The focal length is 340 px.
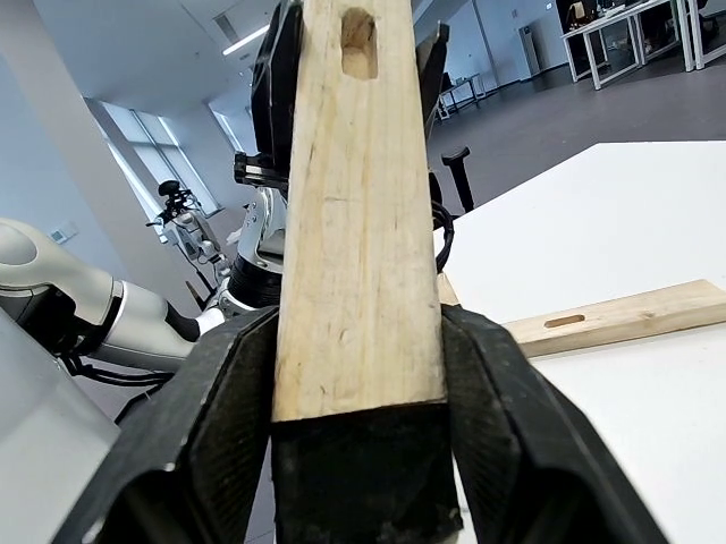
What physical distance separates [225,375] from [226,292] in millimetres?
276

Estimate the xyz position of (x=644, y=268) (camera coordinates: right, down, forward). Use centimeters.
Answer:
(28.8, -2.7, 34.7)

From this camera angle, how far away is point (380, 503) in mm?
73

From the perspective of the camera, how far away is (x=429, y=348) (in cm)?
8.1

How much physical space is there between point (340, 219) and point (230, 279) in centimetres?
24.6

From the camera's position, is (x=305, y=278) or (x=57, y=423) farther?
(x=57, y=423)

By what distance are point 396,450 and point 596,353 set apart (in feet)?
0.91

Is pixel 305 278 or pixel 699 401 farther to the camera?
pixel 699 401

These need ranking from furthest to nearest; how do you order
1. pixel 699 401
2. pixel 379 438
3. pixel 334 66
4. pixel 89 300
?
pixel 89 300 → pixel 699 401 → pixel 334 66 → pixel 379 438

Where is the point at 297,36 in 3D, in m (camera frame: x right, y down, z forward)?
(-0.019, -0.081, 0.108)

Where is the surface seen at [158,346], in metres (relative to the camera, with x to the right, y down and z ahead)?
(-0.178, 0.046, 0.307)

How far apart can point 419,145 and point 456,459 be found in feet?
0.27

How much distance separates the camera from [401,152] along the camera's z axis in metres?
0.10

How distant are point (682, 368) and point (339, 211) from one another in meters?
0.28

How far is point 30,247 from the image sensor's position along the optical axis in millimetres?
241

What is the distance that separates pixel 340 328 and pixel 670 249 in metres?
0.42

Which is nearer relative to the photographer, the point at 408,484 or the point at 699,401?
the point at 408,484

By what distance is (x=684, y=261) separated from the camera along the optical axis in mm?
327

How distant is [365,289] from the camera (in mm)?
85

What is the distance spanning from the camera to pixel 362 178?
0.311 feet

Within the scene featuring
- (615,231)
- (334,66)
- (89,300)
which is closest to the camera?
(334,66)

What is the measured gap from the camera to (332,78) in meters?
0.10

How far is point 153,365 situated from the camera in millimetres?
308
